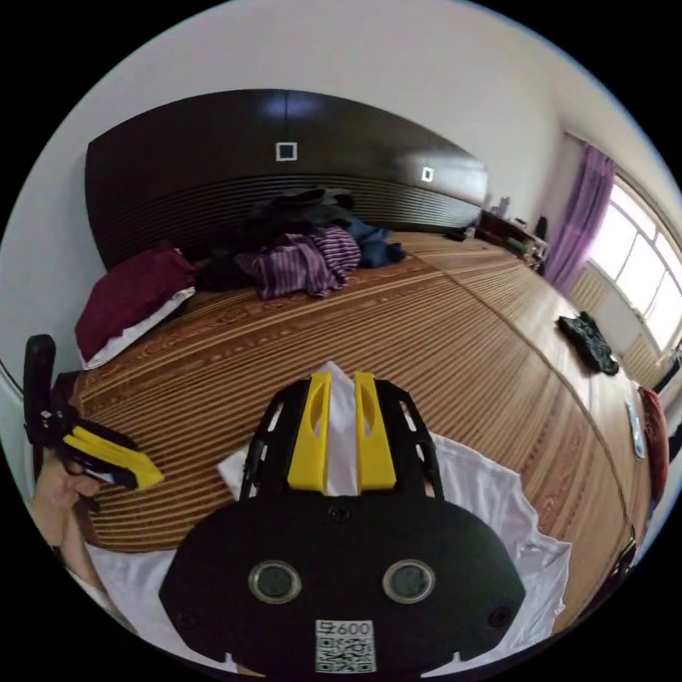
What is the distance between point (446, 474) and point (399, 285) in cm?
51.1

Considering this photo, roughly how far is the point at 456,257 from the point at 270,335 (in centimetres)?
95.5

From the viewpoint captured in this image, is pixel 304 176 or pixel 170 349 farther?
pixel 304 176

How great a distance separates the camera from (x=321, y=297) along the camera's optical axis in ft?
1.702

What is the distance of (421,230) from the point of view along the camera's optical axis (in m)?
1.246

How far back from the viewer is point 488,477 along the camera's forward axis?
0.249 metres

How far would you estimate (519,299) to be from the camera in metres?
0.702

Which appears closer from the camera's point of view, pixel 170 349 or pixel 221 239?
pixel 170 349

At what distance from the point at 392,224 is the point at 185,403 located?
51.13 inches

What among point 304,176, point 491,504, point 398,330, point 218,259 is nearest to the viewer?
point 491,504

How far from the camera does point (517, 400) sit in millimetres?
359

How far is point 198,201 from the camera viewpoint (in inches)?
22.60

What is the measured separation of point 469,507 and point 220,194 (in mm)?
1148

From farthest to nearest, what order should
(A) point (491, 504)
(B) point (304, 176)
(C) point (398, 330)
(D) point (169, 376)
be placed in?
(B) point (304, 176) > (C) point (398, 330) > (D) point (169, 376) > (A) point (491, 504)

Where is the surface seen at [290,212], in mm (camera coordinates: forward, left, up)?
(530, 148, 380)

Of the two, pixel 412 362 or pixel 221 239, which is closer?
pixel 412 362

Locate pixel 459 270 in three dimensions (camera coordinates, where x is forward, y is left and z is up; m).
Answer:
(0.760, -0.503, 0.301)

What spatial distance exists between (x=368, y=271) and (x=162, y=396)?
25.34 inches

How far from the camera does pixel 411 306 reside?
537 millimetres

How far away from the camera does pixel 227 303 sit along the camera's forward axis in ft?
1.600

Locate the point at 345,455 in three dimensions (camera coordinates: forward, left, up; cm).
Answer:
(26.6, -0.7, -16.3)

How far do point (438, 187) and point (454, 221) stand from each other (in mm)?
380

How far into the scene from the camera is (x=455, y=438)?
303 millimetres
